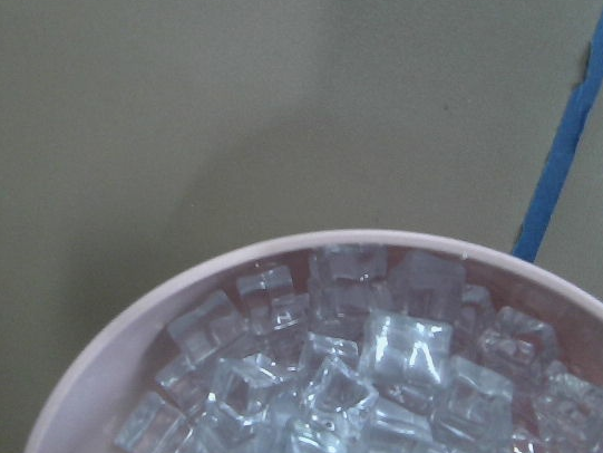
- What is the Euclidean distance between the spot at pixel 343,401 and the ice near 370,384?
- 1.1 centimetres
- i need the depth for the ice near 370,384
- 17.7 centimetres
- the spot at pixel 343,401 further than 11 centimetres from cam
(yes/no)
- yes
